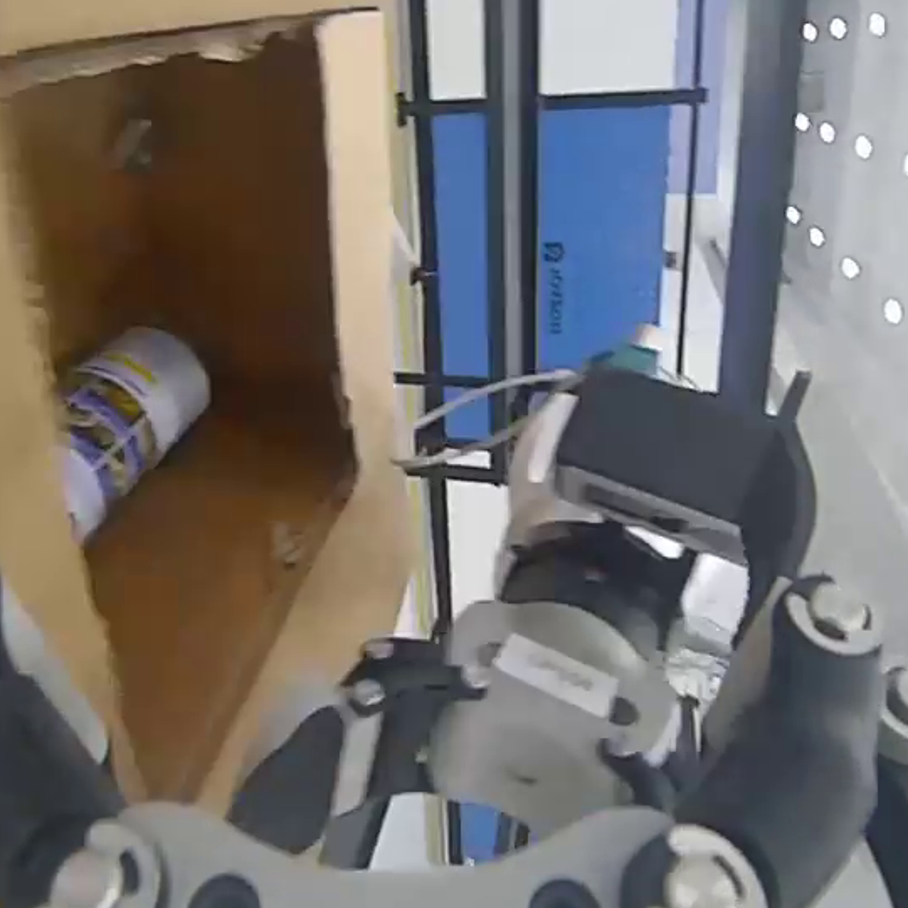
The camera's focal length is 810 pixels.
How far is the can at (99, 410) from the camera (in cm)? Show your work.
Physical size: about 6.1 cm
Opposite edges: (65, 379), (158, 465)
Size in the image = sqrt((158 - 65)^2 + (465 - 379)^2) = 127 px
Depth = focal length * physical size / size in the image = 810 * 6.1 / 127 = 38.9 cm
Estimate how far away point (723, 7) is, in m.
2.794
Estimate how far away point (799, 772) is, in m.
0.066
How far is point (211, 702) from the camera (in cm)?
28.6
